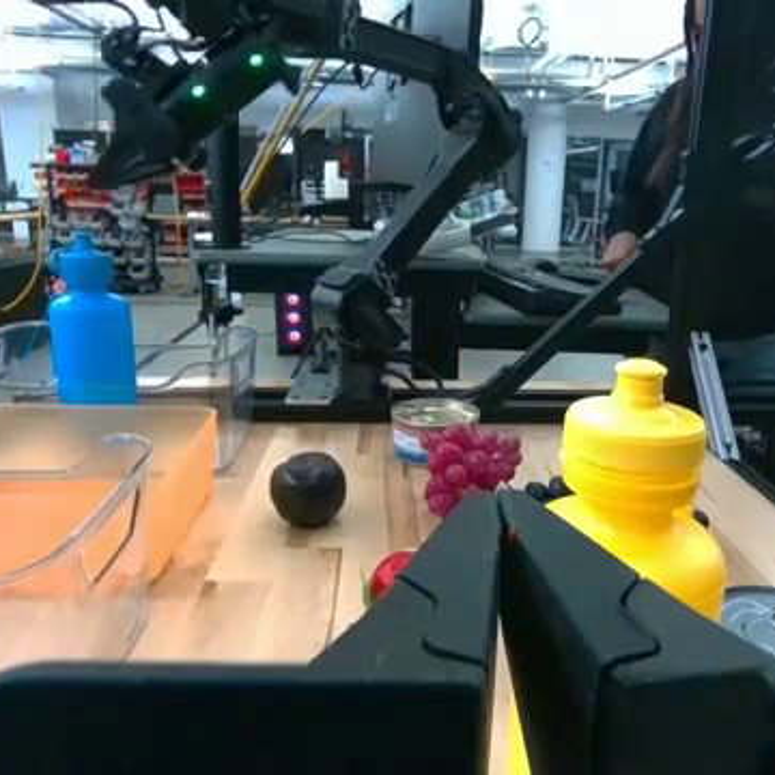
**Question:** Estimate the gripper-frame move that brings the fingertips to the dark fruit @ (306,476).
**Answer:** 0.107 metres to the left, 0.182 metres down and 0.373 metres forward.

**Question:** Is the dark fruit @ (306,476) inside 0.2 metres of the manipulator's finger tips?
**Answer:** No.

